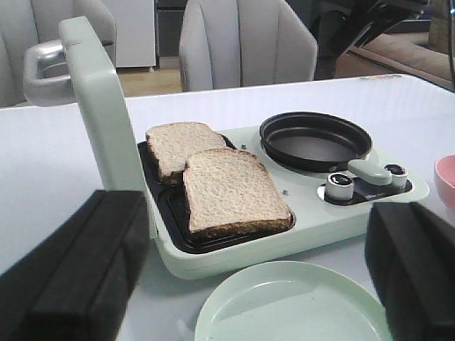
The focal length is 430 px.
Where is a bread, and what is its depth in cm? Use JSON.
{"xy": [233, 196], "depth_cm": 48.0}
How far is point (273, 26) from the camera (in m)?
1.498
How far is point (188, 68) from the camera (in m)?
1.343
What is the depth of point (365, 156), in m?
0.595
